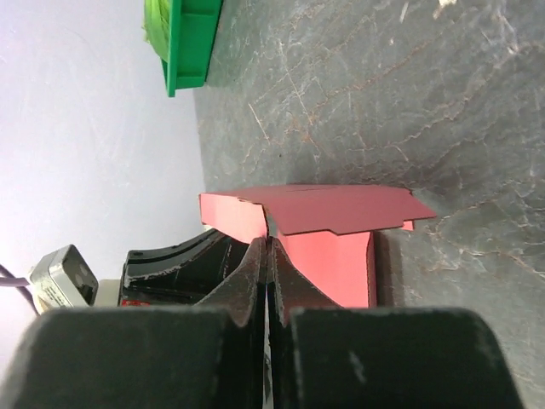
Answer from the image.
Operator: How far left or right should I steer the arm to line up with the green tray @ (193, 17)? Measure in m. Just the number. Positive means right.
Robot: -0.086
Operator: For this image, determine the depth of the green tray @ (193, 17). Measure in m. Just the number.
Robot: 0.396
